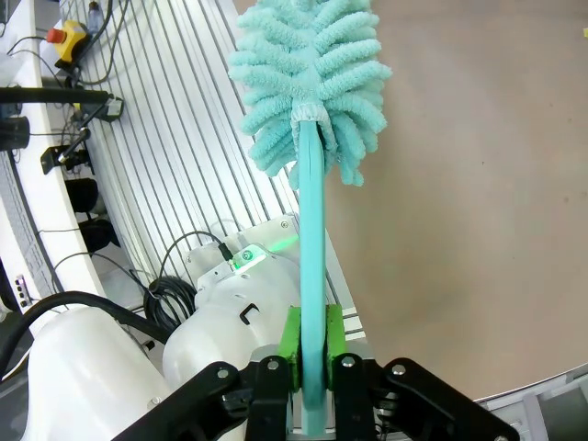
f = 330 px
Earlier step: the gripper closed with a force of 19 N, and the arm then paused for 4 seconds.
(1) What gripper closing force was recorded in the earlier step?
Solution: The gripper closed with a force of 19 N.
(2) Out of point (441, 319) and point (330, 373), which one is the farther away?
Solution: point (441, 319)
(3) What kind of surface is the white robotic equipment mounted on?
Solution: It is mounted on a grooved, silver-coloured metal surface.
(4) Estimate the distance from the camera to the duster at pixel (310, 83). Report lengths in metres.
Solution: 0.119
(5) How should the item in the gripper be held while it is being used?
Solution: Firmly by its handle
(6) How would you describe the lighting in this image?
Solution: Bright and fairly even
